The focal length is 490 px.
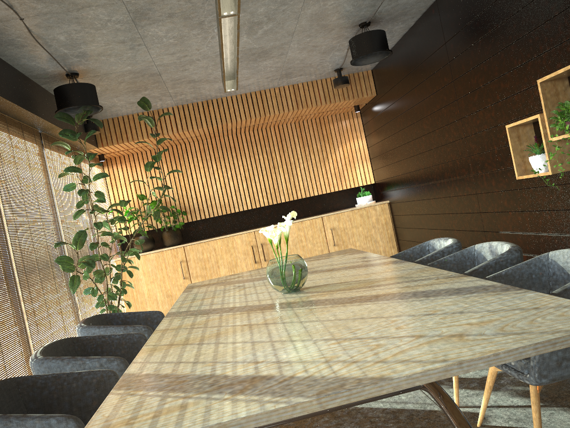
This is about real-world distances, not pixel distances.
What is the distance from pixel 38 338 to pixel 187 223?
457cm

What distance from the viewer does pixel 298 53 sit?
6.57 m

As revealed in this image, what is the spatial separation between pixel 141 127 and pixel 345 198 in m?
4.01

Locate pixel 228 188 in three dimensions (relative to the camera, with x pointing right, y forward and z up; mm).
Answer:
(-1049, 9162, 480)

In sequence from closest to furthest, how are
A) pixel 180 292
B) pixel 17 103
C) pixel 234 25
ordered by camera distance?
pixel 234 25 → pixel 17 103 → pixel 180 292

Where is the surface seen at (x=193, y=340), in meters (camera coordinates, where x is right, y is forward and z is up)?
(-0.47, 2.55, -0.65)

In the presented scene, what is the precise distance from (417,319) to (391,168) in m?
6.50

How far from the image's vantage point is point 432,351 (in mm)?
1644

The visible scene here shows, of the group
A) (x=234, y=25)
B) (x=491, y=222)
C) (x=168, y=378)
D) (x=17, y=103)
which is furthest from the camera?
(x=491, y=222)

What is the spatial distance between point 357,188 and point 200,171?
10.00 feet

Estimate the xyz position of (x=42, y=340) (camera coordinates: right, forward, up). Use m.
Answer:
(-2.43, 4.93, -1.26)

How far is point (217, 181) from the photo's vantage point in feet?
30.0

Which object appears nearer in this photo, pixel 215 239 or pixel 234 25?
pixel 234 25

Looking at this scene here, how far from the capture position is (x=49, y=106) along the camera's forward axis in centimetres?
591

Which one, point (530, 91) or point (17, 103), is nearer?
point (530, 91)

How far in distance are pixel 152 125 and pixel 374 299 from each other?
467cm

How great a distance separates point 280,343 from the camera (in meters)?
2.15

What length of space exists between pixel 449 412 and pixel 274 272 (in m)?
1.55

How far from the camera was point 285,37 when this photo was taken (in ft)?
19.2

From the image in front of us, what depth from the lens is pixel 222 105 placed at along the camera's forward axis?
8261 mm

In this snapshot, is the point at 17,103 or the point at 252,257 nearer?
the point at 17,103

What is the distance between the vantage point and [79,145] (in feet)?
24.3

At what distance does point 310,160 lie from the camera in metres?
9.32
